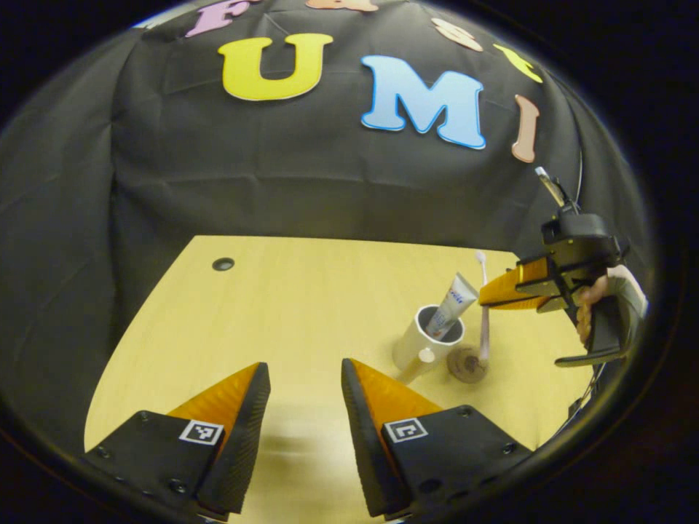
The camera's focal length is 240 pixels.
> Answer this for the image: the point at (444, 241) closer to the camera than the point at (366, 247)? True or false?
False.
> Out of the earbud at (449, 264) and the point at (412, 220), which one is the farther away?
I'd need a view that shows the earbud, and this one doesn't.
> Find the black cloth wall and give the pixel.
(246, 181)
